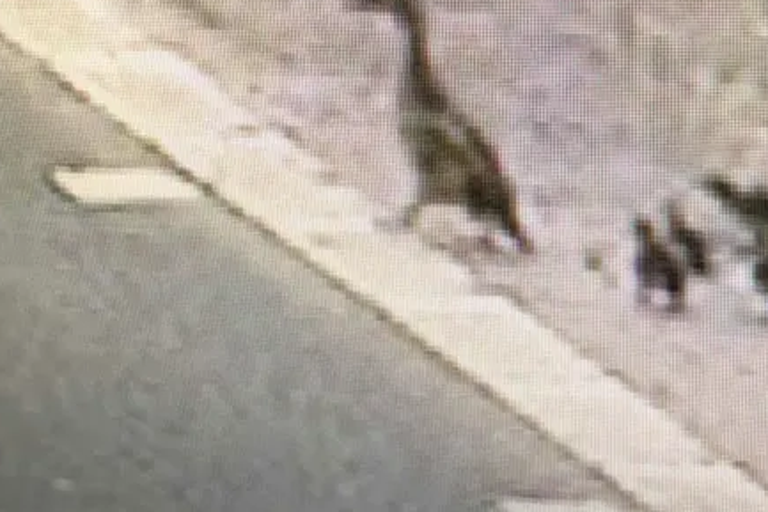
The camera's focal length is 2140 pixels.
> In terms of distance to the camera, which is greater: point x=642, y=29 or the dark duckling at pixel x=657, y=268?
The dark duckling at pixel x=657, y=268
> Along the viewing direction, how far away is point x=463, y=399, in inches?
150.9 inches
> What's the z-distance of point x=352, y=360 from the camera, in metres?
3.774 metres
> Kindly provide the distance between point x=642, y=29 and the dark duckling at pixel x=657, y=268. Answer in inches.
21.3 inches
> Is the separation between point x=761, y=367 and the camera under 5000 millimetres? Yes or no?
Yes
